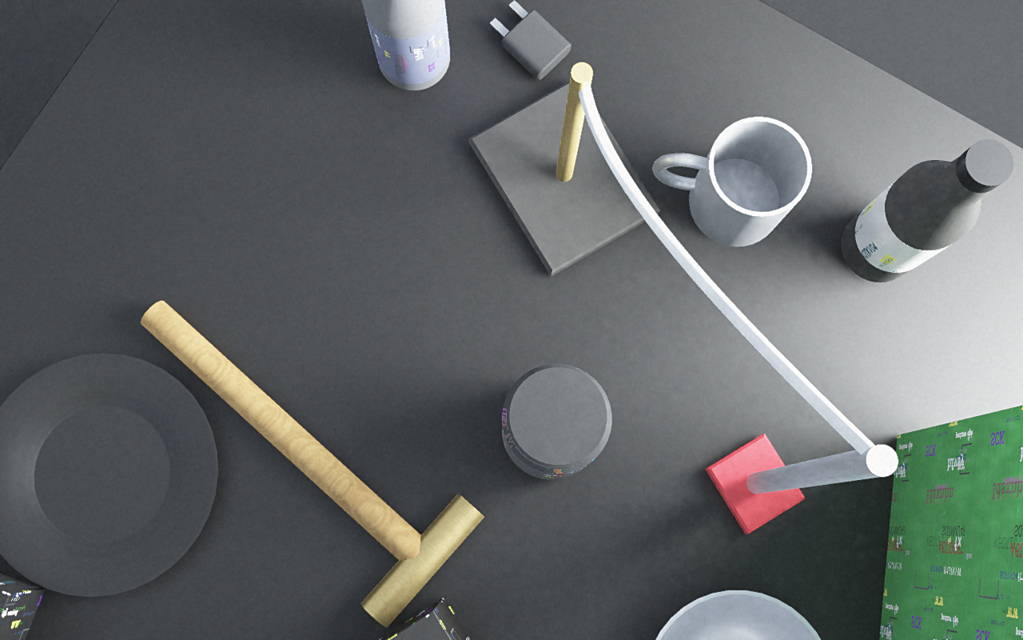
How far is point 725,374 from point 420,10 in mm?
365

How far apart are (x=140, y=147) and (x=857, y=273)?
1.927 ft

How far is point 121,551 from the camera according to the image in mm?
947

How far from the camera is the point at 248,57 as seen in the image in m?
1.022

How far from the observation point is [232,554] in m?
0.955

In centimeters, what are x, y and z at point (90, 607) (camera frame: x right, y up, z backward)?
(-32.1, -21.9, -94.8)

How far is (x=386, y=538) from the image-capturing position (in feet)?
3.067

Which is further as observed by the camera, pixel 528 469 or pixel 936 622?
pixel 528 469

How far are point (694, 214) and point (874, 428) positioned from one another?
220mm

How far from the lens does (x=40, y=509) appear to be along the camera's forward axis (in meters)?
0.955

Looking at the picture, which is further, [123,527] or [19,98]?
[19,98]

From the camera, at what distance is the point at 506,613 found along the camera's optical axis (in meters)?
0.950

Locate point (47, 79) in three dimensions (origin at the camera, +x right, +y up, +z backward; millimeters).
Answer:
(-635, 329, -1700)

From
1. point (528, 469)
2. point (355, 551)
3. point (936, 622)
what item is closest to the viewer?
point (936, 622)

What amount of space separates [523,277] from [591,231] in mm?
66

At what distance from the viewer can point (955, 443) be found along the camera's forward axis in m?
0.844

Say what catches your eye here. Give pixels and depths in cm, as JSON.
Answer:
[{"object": "bottle", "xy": [923, 212], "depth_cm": 84.1}, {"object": "mug", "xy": [746, 177], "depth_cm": 100.5}]

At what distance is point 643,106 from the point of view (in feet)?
3.340
